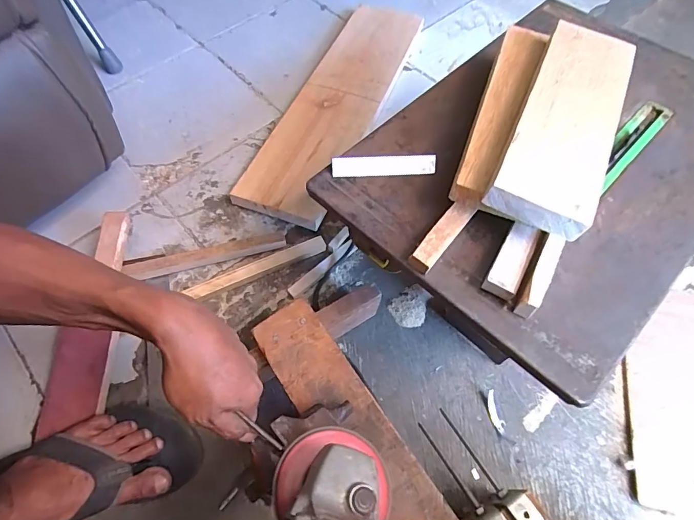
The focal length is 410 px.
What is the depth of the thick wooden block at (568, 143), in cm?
40.0
